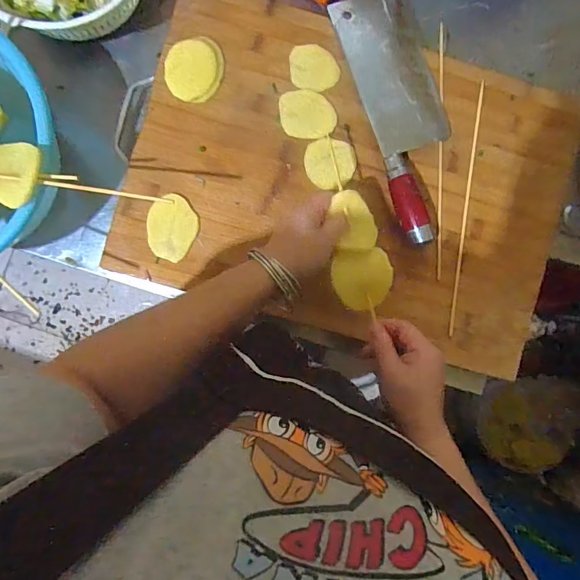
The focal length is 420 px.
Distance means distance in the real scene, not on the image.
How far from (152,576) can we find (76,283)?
1399 mm

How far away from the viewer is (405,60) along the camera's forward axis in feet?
1.659

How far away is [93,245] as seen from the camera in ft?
1.742

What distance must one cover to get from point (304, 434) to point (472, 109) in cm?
46.8

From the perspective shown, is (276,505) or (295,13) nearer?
(276,505)

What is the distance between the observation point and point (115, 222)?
49.4cm

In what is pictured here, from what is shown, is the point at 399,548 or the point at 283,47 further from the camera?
the point at 283,47

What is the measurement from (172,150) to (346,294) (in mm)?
266

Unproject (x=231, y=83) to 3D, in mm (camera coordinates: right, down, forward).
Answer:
(-69, -245, 500)

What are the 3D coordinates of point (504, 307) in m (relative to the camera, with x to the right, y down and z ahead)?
(0.257, 0.021, 0.506)

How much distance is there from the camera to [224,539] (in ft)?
0.552

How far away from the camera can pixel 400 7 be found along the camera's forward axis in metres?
0.510

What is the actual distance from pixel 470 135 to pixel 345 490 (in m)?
0.462

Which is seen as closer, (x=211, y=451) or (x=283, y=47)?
(x=211, y=451)

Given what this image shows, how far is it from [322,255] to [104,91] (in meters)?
0.383

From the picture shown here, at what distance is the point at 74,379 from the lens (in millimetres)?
319

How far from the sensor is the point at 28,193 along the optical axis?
16.05 inches

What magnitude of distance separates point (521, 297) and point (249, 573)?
18.13 inches

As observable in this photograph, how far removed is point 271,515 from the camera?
0.184 metres

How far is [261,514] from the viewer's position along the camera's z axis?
0.183 meters

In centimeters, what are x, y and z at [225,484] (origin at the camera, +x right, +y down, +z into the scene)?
(-2.8, 8.5, 18.5)
